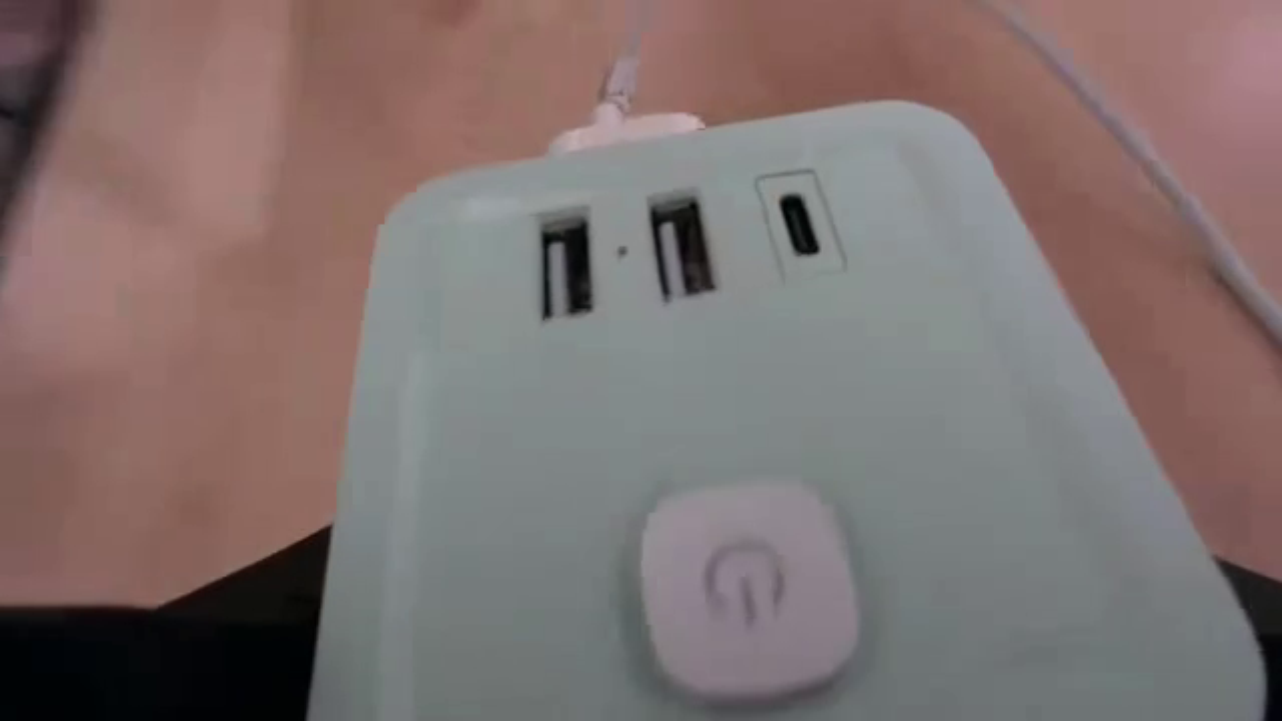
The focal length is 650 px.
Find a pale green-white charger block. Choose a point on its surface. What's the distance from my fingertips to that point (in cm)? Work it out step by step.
Where the fingertips would meet: pixel (707, 470), depth ≈ 10.9 cm
Pale green-white charger block: pixel (762, 461), depth ≈ 5.2 cm
Ahead = object depth - fingertip depth = 5.2 - 10.9 = -5.7 cm
Right of the fingertips ≈ -0.1 cm
Down from the fingertips ≈ -1.0 cm
Straight-line distance = √(ahead² + right² + down²) = √((-5.7)² + (-0.1)² + (-1.0)²) = 5.8 cm
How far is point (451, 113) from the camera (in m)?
0.225
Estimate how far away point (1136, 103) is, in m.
0.164
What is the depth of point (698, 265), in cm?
6.3
